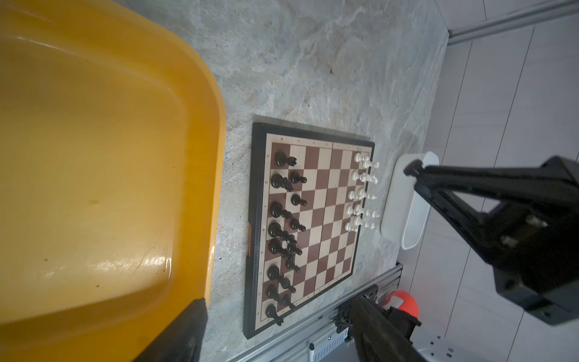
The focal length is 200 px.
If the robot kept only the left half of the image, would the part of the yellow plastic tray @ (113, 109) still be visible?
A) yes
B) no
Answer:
A) yes
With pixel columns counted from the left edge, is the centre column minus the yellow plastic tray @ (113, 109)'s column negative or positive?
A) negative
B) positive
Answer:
B) positive
